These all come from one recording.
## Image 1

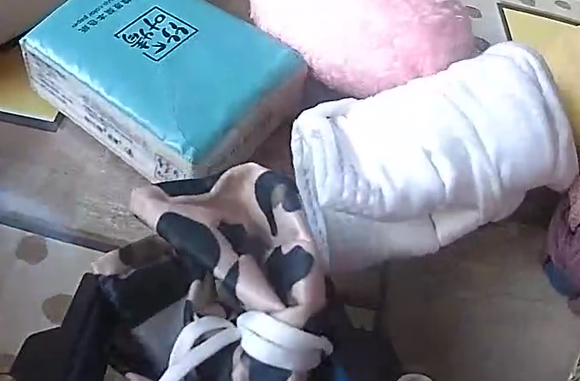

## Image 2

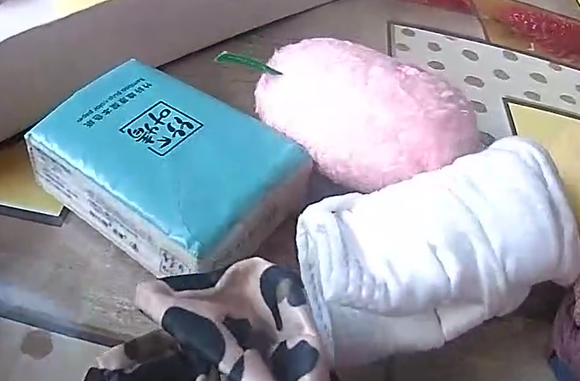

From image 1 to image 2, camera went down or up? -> up
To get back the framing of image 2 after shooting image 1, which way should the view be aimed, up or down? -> up
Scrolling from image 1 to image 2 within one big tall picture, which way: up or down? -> up
